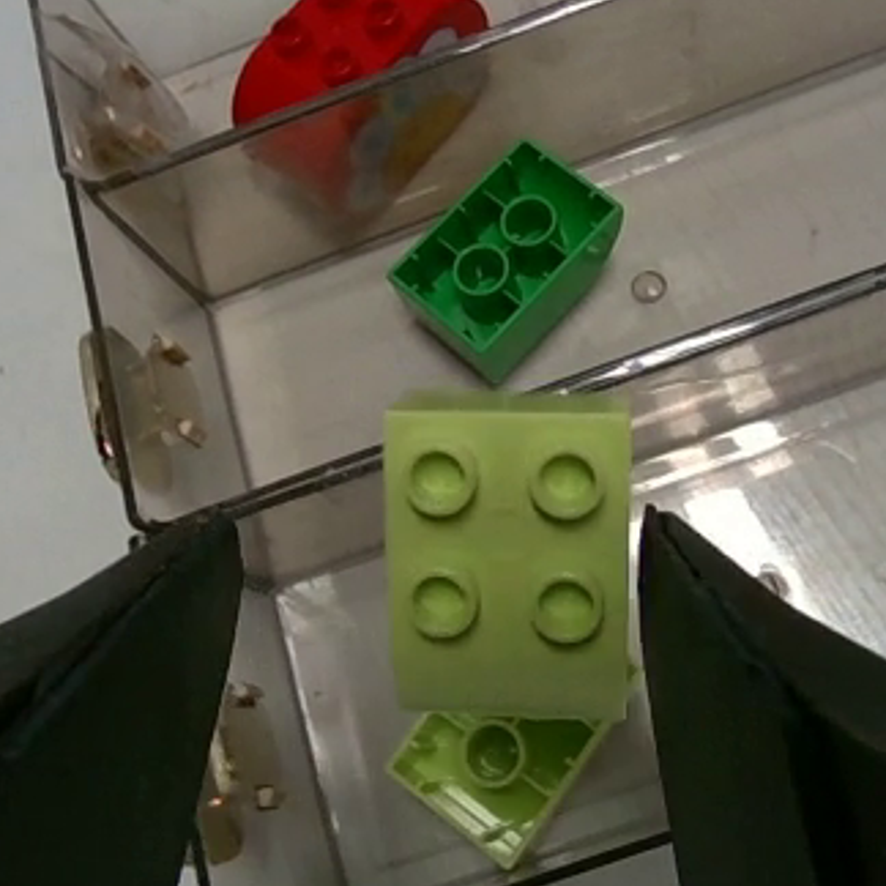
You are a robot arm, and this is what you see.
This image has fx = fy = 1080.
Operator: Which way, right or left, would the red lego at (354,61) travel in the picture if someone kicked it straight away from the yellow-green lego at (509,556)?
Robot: left
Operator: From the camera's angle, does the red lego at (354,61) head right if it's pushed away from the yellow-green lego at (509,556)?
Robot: no
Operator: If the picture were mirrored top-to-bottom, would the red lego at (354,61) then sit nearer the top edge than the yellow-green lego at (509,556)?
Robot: no
